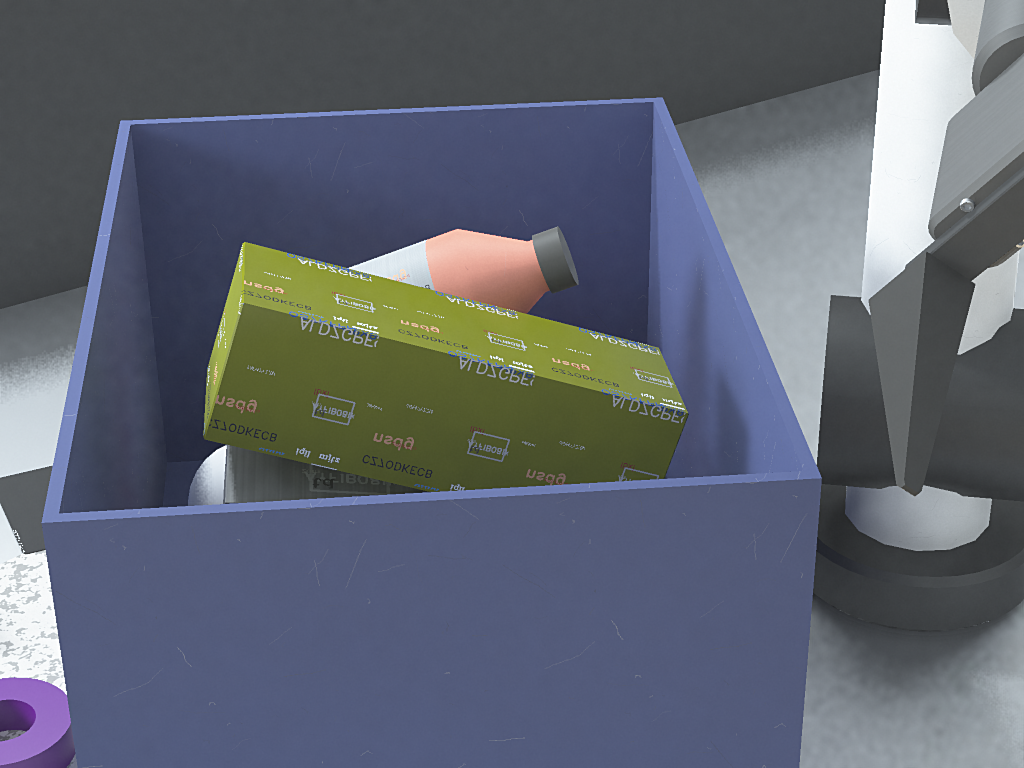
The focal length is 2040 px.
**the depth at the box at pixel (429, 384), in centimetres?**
88.0

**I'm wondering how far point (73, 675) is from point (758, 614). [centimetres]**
27.5

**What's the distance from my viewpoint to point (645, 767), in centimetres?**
86.0

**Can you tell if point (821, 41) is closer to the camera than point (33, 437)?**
Nope

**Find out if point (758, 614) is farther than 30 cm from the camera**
Yep

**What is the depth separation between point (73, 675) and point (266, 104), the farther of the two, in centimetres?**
64.4

